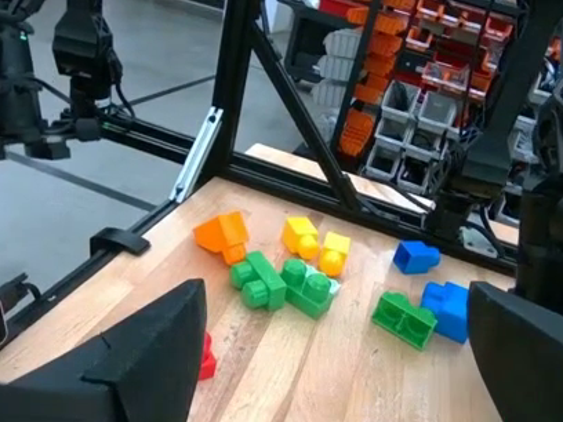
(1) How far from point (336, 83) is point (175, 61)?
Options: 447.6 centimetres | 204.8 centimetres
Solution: 204.8 centimetres
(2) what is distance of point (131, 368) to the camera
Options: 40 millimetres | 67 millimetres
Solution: 67 millimetres
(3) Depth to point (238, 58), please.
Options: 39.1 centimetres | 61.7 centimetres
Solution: 61.7 centimetres
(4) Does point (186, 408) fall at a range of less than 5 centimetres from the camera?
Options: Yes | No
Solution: No
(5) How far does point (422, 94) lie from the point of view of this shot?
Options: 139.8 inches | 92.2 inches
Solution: 92.2 inches
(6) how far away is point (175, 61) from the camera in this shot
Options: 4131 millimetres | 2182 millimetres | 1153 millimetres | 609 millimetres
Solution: 4131 millimetres
